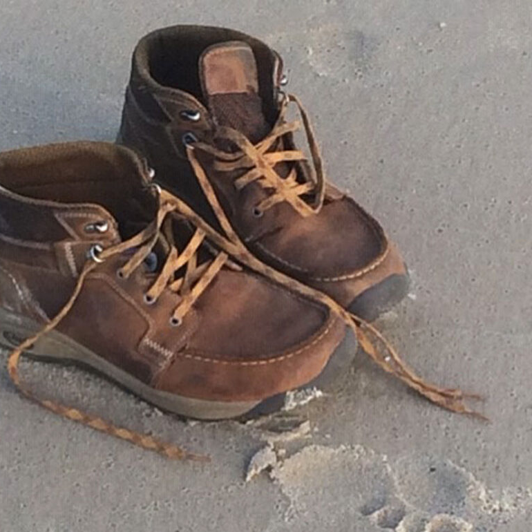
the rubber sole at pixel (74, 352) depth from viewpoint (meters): 1.32
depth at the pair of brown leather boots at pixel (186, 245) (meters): 1.33
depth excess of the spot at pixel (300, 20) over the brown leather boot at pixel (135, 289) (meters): 0.44
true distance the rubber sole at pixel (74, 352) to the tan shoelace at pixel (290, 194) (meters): 0.19
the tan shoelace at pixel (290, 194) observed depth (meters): 1.36
